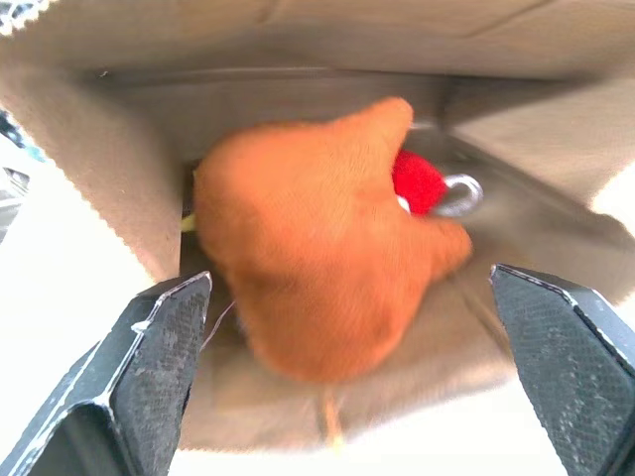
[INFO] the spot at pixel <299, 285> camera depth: 12.9 cm
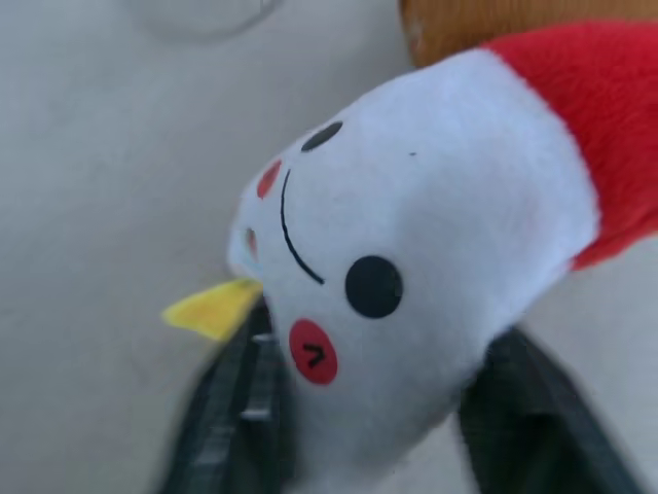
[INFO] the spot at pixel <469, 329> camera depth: 6.2 cm
